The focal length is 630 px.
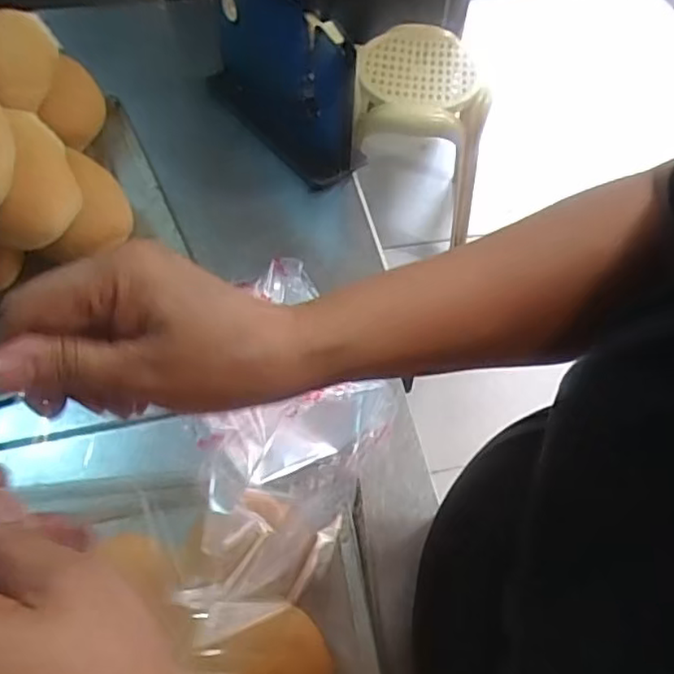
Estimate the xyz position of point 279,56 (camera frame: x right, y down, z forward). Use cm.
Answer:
(-5.4, -26.9, 62.4)

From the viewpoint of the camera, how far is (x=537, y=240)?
29.5 centimetres

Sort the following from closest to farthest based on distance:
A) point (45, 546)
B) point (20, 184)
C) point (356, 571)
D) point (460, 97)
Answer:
point (45, 546)
point (356, 571)
point (20, 184)
point (460, 97)

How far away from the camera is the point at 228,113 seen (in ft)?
2.375

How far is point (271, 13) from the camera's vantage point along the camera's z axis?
0.604 metres

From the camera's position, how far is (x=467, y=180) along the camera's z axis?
1395 millimetres

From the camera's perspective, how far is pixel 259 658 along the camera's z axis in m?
0.368

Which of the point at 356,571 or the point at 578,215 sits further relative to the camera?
the point at 356,571

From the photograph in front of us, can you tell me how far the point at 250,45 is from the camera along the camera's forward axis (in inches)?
25.79

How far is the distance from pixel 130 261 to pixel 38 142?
15.05 inches

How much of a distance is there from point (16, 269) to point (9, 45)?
211mm

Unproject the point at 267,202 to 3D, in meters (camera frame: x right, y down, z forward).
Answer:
(-0.071, -0.140, 0.669)

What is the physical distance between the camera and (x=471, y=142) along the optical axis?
131.0cm

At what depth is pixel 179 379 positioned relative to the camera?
0.235 metres

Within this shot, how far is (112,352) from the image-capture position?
23.3cm

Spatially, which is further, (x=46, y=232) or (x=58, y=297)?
(x=46, y=232)

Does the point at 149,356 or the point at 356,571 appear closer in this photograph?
the point at 149,356

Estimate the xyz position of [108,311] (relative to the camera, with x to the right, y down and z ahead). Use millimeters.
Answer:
(-80, -9, 229)

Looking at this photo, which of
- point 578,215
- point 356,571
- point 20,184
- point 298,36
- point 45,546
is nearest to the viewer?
point 45,546

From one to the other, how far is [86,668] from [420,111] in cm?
119.2

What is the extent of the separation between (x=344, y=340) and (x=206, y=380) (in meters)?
0.057

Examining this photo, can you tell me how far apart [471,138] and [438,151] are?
1.167ft

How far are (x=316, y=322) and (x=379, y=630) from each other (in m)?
0.283
